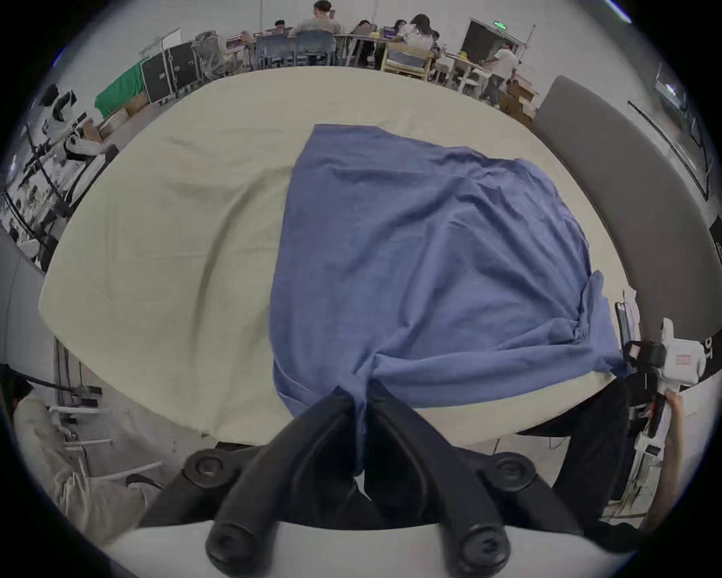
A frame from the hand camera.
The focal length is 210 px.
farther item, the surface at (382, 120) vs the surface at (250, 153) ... the surface at (382, 120)
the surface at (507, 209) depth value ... 29.1 cm
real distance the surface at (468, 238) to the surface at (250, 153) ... 36.3 cm
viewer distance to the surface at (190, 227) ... 21.5 cm
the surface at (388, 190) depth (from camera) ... 27.5 cm
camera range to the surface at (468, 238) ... 22.8 cm
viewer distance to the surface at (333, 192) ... 26.2 cm
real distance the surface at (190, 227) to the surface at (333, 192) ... 19.8 cm
